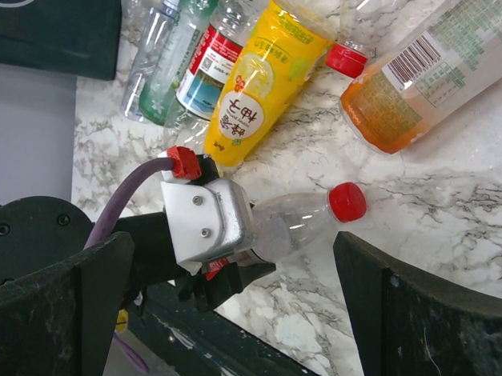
Give the horizontal offset in the image from the fingertips to the yellow bottle at (292, 38). (in cm) Tell me briefly. 4.7 cm right.
